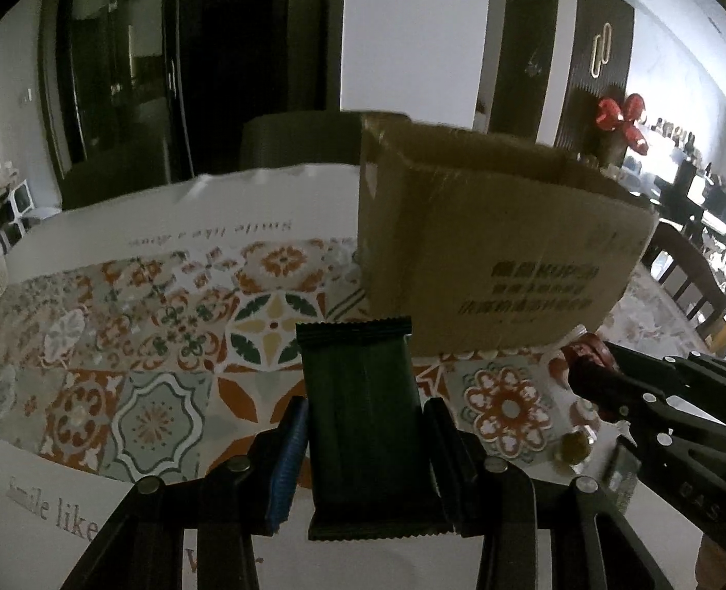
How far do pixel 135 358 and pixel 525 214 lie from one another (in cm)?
32.0

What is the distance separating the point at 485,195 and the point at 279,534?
0.723ft

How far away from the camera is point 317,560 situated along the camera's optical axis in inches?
5.07

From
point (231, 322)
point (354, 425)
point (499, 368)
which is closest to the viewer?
point (354, 425)

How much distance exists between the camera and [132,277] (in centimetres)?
31.7

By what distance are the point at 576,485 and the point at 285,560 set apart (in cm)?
15.8

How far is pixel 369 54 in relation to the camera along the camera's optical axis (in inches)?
39.42

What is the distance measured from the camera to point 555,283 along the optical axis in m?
0.201

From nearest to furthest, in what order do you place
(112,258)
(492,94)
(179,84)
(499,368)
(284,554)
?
(284,554)
(499,368)
(112,258)
(179,84)
(492,94)

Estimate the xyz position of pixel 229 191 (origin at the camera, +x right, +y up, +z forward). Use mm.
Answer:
(-232, 185, 500)

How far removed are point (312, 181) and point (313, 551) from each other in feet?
1.712

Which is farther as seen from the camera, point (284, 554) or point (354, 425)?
point (284, 554)

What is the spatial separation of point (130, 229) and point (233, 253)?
0.254m

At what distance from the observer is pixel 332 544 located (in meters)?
0.137

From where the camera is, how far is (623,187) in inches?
8.19

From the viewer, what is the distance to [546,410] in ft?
0.677

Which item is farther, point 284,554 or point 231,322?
point 231,322

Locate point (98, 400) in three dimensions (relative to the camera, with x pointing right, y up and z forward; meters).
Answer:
(-0.228, -0.083, 0.190)

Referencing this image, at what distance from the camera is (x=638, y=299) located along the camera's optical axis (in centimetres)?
32.7

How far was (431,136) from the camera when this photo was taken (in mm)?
258

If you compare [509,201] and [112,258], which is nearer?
[509,201]

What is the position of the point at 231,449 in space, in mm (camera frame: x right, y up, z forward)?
(-88, -100, 178)

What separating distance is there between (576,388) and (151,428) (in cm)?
27.4
